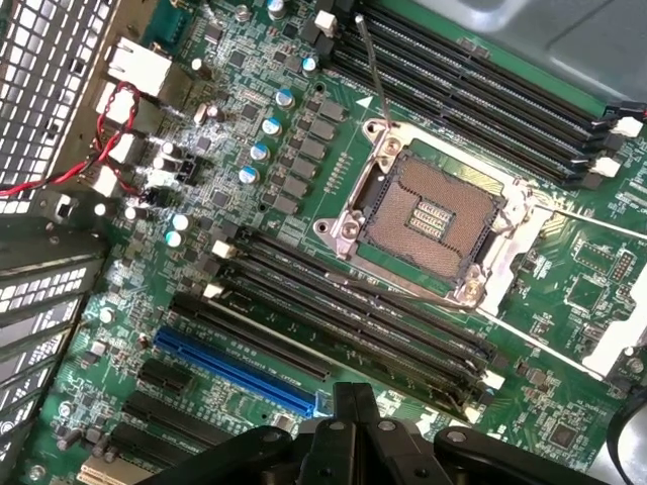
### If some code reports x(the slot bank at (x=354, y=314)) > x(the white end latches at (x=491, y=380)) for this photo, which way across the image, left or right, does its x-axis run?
left

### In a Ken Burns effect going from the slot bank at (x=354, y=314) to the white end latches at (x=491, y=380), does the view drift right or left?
right

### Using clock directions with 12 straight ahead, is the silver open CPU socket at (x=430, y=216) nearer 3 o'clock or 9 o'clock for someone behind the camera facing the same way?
3 o'clock

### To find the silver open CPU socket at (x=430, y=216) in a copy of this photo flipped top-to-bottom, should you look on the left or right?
right

